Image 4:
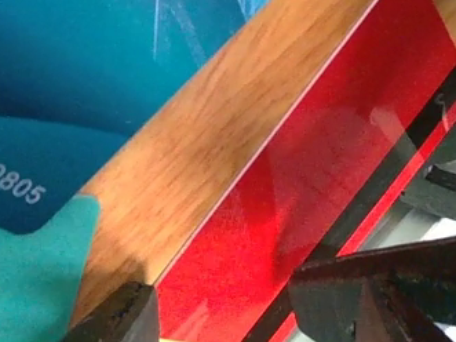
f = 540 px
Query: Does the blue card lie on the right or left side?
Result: left
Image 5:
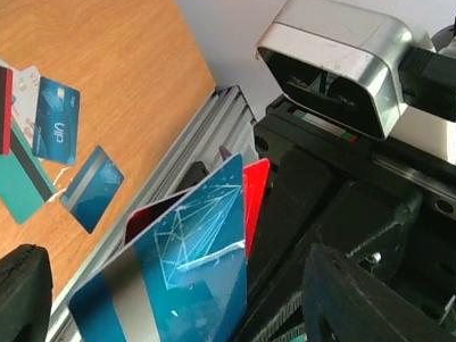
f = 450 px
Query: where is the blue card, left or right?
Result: left
